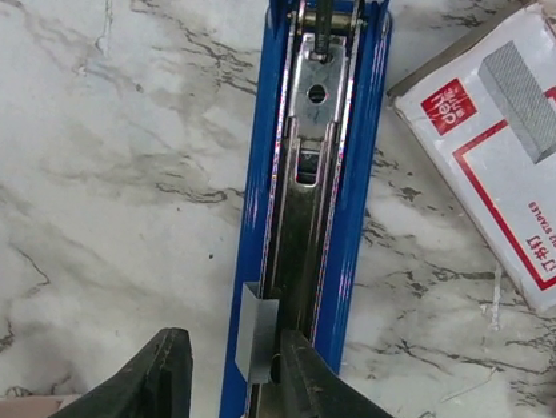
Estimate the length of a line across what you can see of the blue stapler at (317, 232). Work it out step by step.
Actual span ≈ 3.2 cm
Endpoints: (241, 221), (360, 239)
Span in the image = √((360 - 241)² + (239 - 221)²) = 120 px
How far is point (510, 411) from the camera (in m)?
0.179
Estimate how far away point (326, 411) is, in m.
0.089
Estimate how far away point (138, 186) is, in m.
0.173
